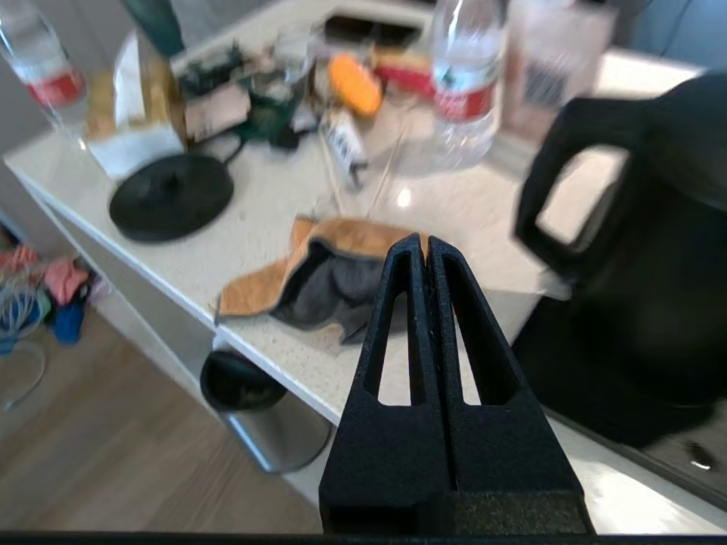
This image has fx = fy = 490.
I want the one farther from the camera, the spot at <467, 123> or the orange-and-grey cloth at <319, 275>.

the spot at <467, 123>

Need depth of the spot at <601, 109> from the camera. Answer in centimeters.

25.7 centimeters

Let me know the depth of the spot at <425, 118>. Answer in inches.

22.1 inches

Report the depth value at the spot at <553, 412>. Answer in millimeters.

337 millimeters

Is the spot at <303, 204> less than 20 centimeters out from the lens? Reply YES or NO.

NO

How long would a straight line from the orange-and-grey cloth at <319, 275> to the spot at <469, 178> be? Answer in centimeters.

19.4 centimeters

